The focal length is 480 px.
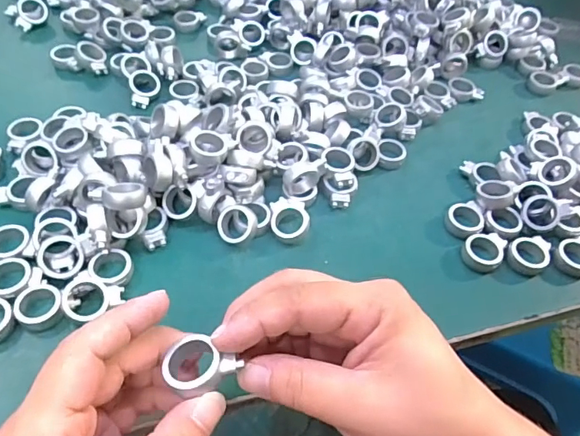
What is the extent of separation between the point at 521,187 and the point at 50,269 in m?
0.327

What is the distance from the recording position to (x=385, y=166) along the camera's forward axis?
14.72 inches

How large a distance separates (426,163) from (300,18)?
0.608 ft

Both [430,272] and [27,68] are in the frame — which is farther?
[27,68]

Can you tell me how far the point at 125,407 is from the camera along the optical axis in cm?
22.0

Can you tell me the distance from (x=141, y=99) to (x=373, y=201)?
211 mm

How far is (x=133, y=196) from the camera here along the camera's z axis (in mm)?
295

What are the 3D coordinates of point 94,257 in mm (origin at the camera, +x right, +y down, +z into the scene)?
(-121, 24, 296)

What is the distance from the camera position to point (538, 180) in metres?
0.357

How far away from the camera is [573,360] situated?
55.5 cm

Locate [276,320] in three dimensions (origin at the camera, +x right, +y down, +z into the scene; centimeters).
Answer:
(-0.5, 4.2, 19.5)

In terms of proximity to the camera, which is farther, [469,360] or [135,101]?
[469,360]

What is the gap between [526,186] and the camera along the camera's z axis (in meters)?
0.356

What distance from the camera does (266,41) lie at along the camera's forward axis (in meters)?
0.470

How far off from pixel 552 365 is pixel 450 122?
327 millimetres

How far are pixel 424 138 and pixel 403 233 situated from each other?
108mm

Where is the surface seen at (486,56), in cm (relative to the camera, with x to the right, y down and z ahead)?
(19.2, -15.7, 46.7)

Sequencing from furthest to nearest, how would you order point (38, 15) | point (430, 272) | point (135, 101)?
point (38, 15) > point (135, 101) > point (430, 272)

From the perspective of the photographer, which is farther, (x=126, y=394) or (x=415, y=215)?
(x=415, y=215)

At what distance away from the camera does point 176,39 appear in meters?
0.476

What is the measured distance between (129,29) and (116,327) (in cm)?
34.4

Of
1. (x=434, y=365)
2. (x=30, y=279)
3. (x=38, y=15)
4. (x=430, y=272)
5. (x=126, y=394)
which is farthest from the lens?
(x=38, y=15)

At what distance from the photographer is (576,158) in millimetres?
354
